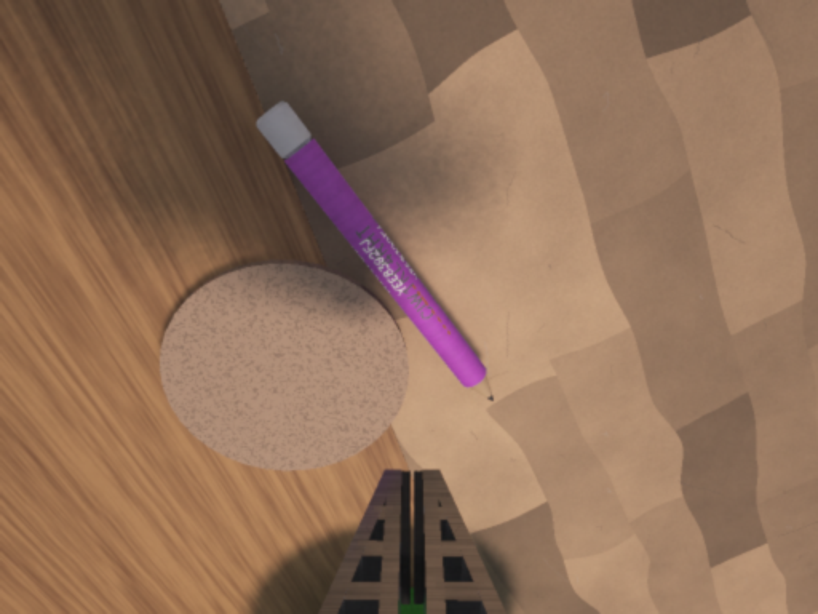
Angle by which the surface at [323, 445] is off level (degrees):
0°
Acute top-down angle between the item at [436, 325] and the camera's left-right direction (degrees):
55°
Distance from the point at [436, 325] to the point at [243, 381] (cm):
7 centimetres
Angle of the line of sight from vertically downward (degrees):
26°
